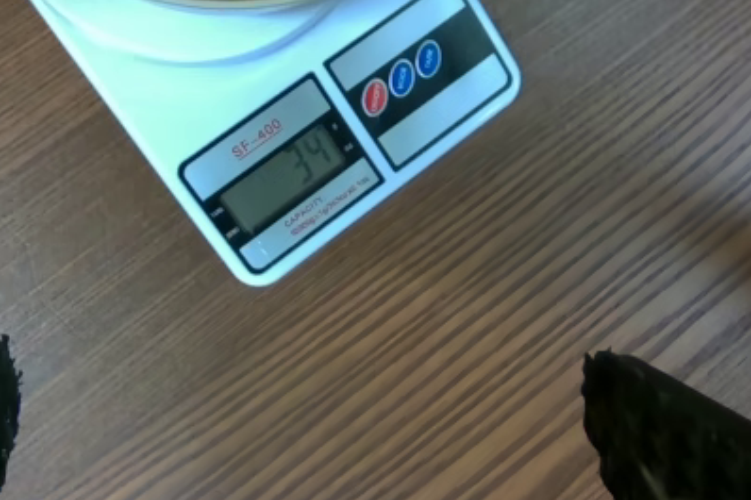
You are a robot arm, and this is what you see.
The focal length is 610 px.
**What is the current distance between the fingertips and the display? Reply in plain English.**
The fingertips are 0.160m from the display.

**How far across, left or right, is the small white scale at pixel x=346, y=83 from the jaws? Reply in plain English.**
Probably 0.013m to the right.

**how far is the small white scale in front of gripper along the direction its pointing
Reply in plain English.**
0.170m.

